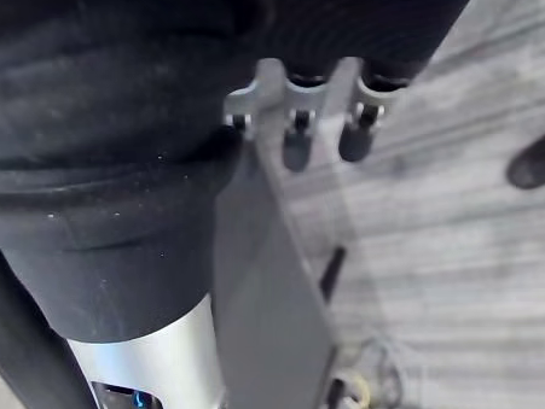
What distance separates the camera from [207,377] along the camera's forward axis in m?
0.084

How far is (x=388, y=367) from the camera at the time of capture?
0.839 metres

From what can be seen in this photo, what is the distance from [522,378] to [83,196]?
0.911 meters

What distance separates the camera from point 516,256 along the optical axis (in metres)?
0.619

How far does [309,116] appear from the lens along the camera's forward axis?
14.7cm

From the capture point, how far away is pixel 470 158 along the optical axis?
581 mm

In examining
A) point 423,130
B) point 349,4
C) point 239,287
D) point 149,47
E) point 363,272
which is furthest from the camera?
point 363,272

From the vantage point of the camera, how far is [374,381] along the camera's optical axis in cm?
87.5

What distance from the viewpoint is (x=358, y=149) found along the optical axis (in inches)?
6.33

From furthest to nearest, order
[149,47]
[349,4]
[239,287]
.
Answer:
[239,287]
[349,4]
[149,47]

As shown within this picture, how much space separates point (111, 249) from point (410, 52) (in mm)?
73

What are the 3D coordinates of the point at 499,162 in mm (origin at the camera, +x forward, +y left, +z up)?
(568, -351, 65)

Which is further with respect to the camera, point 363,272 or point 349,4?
point 363,272

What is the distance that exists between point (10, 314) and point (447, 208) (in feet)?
2.038

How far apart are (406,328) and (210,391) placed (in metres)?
0.780

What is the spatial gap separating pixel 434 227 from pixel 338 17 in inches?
25.63

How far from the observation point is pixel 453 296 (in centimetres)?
69.9

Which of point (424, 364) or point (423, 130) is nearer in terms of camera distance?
point (423, 130)

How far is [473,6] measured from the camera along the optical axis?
0.498 m

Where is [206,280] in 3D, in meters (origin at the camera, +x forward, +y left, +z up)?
(0.081, 0.015, -0.017)

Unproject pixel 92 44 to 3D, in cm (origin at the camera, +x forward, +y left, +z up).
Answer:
(4.1, 2.0, 1.8)

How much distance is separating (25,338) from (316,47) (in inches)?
8.67

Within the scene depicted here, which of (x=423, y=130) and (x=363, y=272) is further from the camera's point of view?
(x=363, y=272)
